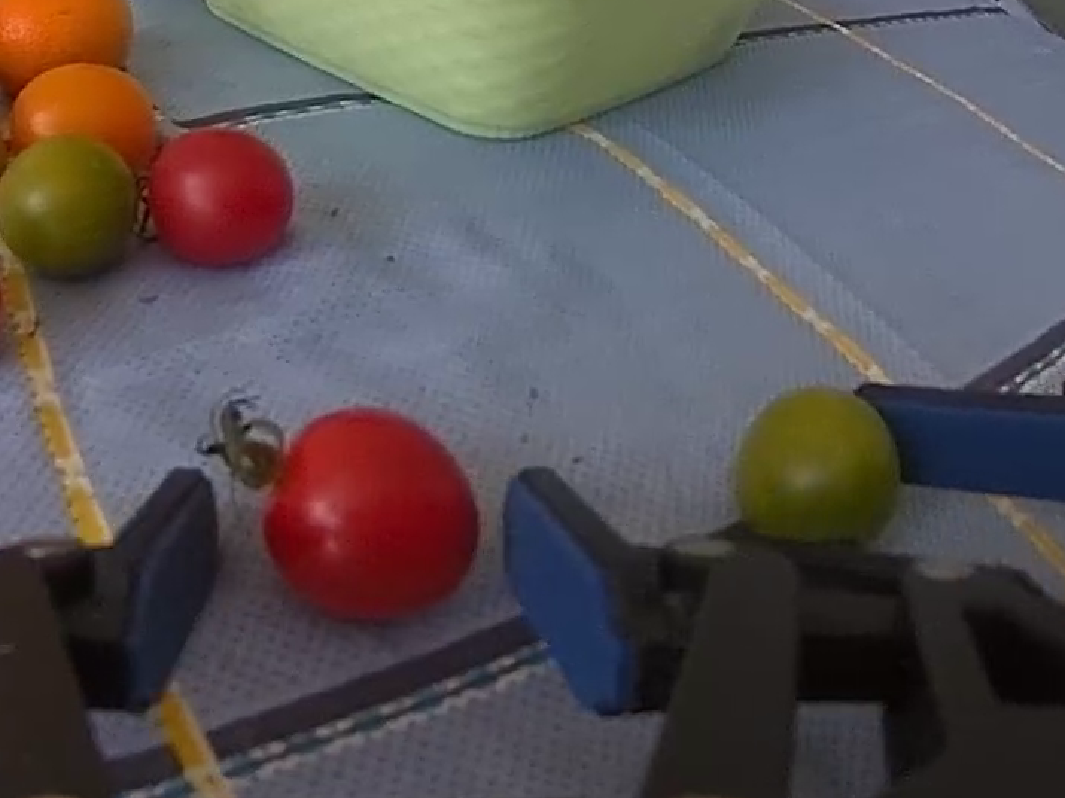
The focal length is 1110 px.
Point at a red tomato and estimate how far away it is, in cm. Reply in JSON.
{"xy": [371, 515], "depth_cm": 14.3}
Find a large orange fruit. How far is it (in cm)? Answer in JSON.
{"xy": [82, 99], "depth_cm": 23.7}
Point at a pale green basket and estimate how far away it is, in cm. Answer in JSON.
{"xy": [538, 32], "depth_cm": 25.8}
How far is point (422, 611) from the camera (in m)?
0.161
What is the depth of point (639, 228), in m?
0.257
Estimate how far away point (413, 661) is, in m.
0.154
